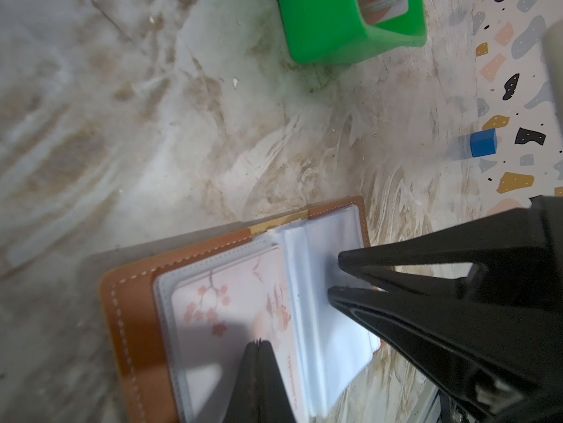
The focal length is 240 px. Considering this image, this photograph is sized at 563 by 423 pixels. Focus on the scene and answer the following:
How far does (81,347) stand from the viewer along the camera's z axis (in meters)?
0.063

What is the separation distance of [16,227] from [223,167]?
0.220 ft

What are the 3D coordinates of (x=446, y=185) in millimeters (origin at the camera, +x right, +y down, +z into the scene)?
(218, -31, 344)

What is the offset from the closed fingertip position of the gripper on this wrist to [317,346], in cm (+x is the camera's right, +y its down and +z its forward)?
(2.9, 1.3, 3.5)

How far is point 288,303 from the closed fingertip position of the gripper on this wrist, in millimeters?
30

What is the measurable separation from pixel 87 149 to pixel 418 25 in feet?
0.628

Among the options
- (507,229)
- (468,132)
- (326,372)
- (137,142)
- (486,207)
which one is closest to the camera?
(137,142)

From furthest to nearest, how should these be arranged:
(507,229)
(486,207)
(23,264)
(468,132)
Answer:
(486,207) > (468,132) > (507,229) > (23,264)

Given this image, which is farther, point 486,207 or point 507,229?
point 486,207

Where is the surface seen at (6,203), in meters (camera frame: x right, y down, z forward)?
(-0.071, -0.002, 0.055)

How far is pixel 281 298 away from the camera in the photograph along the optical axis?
0.364 feet

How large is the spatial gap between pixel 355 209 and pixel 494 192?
22.92 inches

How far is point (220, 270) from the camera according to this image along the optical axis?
89 millimetres

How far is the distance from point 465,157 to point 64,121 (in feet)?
1.684

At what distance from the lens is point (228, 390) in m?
0.087

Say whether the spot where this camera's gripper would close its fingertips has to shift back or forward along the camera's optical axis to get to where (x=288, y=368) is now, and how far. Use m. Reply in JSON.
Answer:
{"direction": "forward", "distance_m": 0.019}

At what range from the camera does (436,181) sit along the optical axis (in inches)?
12.44

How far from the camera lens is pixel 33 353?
0.056 m

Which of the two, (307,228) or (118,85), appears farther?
(307,228)

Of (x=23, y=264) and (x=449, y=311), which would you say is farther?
(x=449, y=311)

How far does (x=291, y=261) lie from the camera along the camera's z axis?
0.390 feet

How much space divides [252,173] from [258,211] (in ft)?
0.056

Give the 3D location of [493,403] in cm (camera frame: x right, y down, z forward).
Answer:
(8.3, 7.1, 9.9)

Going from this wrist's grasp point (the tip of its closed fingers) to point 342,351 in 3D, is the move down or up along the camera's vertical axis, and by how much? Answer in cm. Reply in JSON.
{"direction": "down", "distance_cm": 2.4}

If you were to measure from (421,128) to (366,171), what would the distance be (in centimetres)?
13.8

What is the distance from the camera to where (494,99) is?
0.556 m

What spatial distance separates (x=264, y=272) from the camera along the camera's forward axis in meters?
0.104
